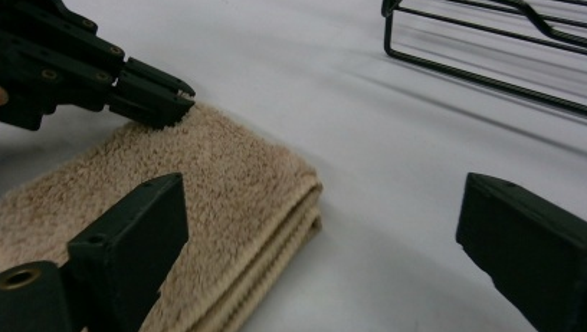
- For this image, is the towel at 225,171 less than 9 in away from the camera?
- yes
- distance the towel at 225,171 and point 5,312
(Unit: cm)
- It's about 10.5 cm.
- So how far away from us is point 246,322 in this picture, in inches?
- Somewhere near 5.1 in.
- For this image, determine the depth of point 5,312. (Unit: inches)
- Around 1.9 in.
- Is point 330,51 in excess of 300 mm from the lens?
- no
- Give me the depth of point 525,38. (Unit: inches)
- 7.6 in from the camera.
